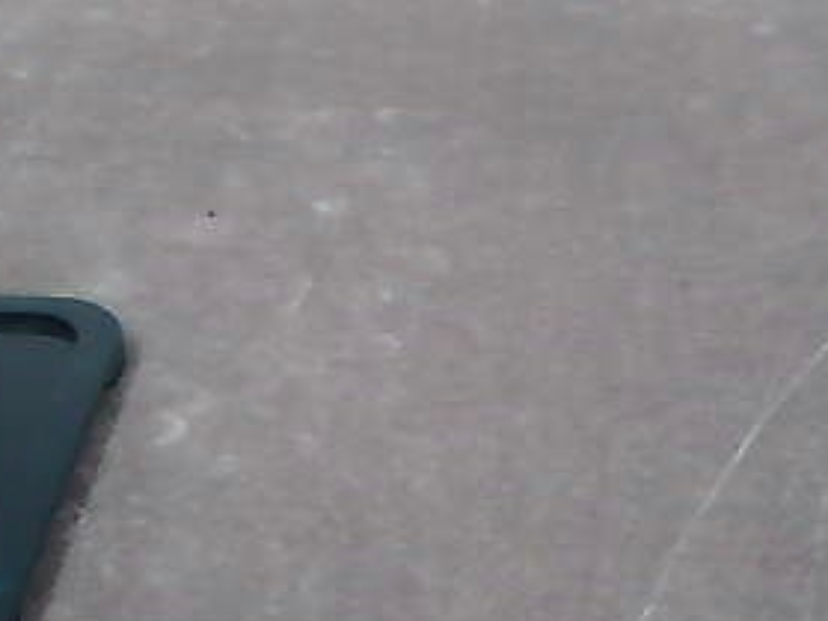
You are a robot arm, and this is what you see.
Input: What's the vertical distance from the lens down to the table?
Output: ~20.8 cm.
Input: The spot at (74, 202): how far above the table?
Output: ~0.0 cm.
